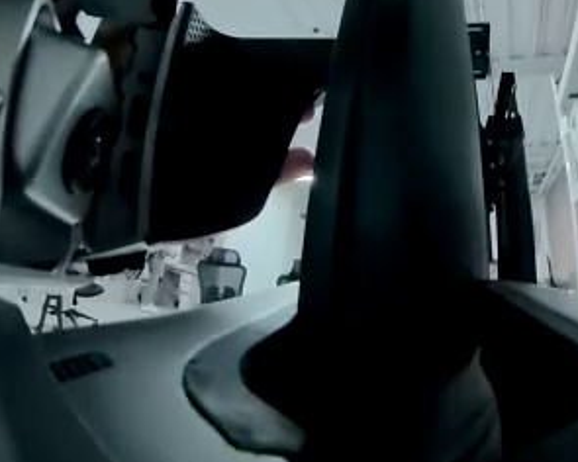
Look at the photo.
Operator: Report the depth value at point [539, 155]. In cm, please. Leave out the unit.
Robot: 279.0
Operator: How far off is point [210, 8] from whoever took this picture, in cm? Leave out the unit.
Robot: 207.3
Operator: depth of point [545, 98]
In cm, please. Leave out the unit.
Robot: 187.7
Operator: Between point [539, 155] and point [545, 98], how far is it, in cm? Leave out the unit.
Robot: 125.4
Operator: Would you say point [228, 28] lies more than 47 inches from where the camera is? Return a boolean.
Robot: True
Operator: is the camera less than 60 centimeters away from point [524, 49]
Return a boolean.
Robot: False
